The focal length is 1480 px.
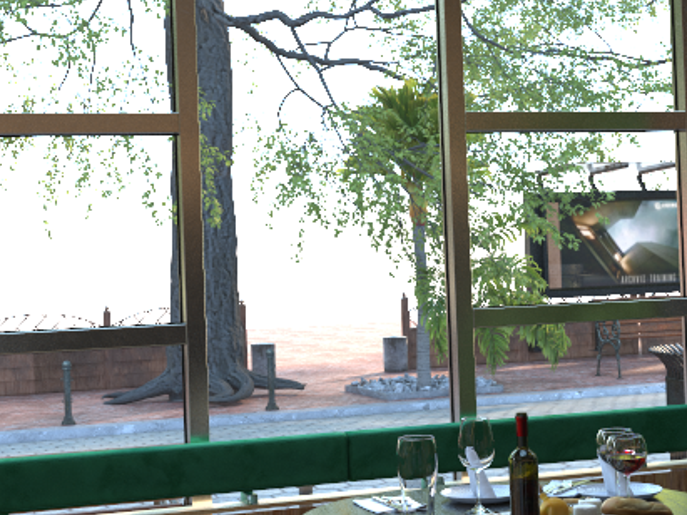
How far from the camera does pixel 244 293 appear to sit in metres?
5.04

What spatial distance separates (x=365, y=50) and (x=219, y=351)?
3.82ft

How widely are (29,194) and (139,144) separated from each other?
1.31ft

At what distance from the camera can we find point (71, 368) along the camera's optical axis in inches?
191

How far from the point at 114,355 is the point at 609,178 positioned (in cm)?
194

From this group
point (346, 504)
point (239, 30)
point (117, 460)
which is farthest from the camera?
point (239, 30)

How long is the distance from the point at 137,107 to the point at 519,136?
1.40 metres

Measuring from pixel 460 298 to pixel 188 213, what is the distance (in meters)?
1.02

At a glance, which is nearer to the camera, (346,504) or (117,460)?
(346,504)

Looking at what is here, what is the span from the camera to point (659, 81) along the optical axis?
18.3ft

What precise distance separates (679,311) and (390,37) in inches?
58.8

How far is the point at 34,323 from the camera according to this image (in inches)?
189

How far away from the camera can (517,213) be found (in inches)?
212

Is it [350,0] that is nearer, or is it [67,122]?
[67,122]

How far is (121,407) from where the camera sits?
490cm

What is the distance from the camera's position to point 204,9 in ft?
16.4

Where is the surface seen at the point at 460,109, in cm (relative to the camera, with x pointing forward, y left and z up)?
(524, -41, 53)

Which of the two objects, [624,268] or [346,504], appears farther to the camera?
[624,268]

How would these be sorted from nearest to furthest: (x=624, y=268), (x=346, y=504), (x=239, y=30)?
(x=346, y=504), (x=239, y=30), (x=624, y=268)

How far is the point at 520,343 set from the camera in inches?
211

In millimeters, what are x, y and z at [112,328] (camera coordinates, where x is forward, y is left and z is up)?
(4835, 748, -229)

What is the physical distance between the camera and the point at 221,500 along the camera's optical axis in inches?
197

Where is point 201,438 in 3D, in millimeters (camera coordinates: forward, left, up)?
(4926, 468, -598)
